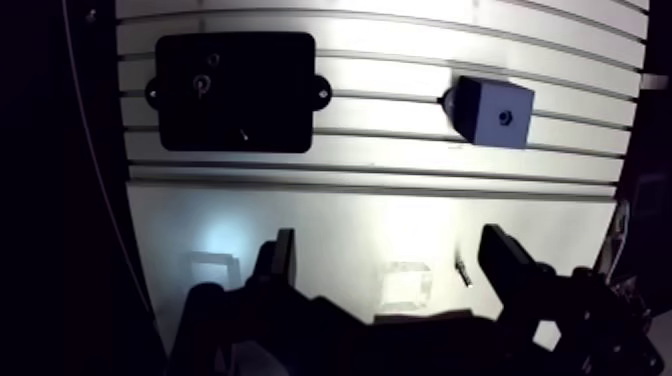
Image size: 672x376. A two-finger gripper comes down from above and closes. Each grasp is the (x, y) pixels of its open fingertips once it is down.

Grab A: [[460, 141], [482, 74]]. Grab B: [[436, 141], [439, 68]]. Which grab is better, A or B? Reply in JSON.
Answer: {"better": "A", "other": "misses"}

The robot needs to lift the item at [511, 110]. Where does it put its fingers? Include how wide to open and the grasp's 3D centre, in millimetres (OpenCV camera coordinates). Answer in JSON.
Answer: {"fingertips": [[462, 142], [482, 75]], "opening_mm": 87, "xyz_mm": [183, -101, 433]}

